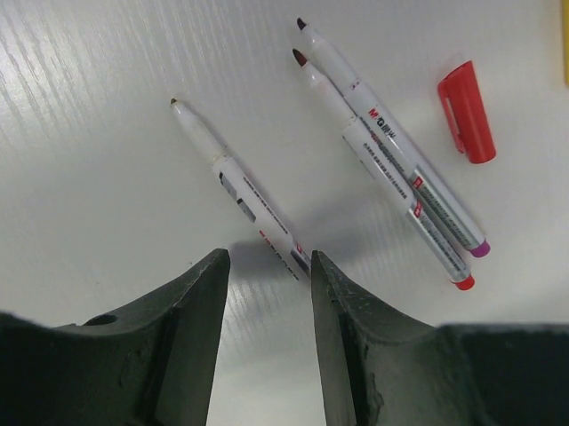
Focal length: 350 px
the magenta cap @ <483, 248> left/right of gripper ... Right
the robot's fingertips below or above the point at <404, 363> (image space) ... Above
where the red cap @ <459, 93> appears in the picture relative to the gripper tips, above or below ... Above
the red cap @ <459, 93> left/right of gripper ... Right
